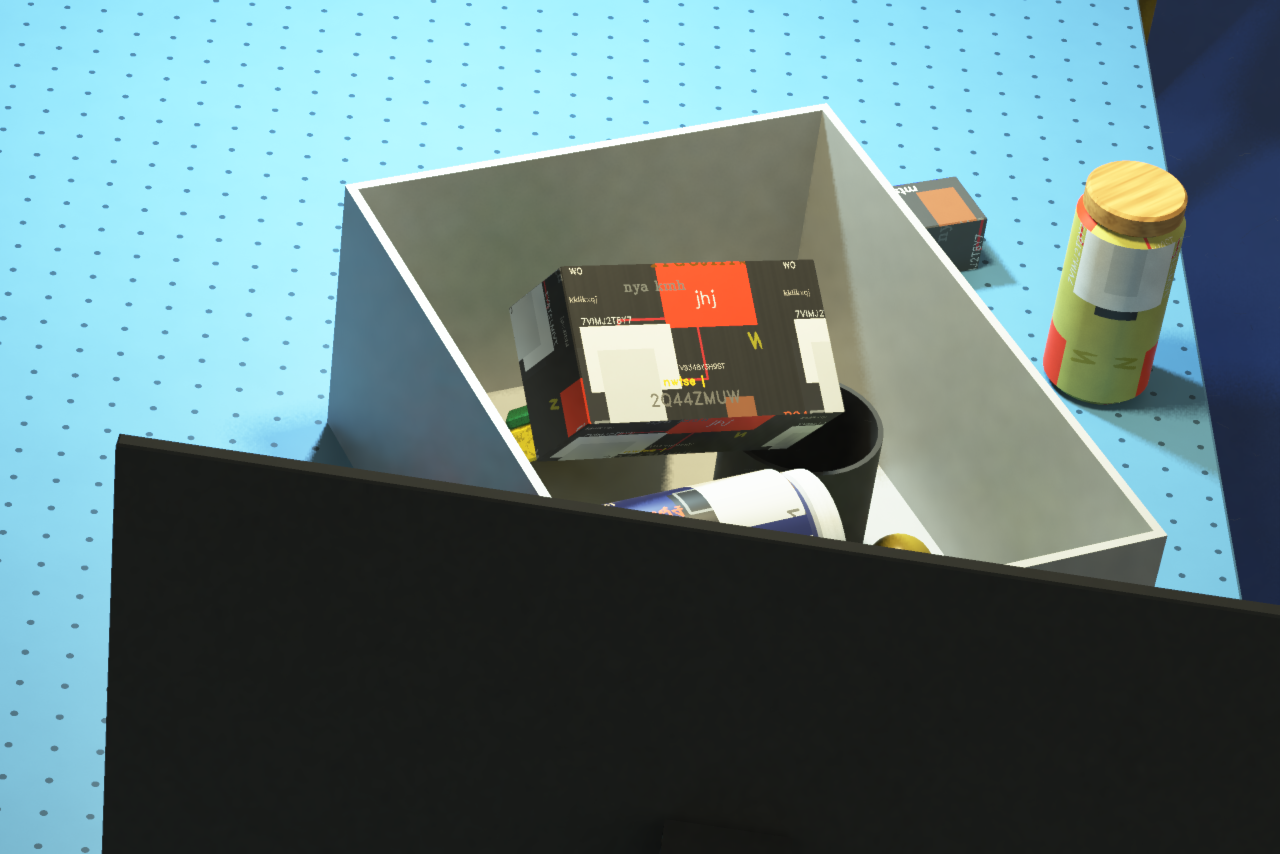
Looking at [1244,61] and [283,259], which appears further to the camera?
[1244,61]

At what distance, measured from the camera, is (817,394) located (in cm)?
212.8

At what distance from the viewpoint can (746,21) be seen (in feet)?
8.82

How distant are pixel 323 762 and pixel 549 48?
3.367ft

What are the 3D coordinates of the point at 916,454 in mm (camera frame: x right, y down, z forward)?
(159, 16, 2286)

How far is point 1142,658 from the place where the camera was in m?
1.61

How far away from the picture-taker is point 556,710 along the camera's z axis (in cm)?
166.2

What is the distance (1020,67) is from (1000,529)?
565 mm

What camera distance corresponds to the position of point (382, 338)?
2197 millimetres

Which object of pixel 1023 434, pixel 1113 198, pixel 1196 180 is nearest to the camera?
pixel 1023 434

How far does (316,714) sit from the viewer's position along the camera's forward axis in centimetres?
167.7

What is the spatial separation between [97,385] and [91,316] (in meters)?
0.07

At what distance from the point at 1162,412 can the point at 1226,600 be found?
81.9 centimetres

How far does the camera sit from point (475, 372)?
2331 millimetres

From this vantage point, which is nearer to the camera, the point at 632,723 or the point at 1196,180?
the point at 632,723

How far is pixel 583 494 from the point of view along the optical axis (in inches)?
89.90

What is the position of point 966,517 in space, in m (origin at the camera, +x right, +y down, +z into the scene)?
(0.184, 0.051, 2.242)
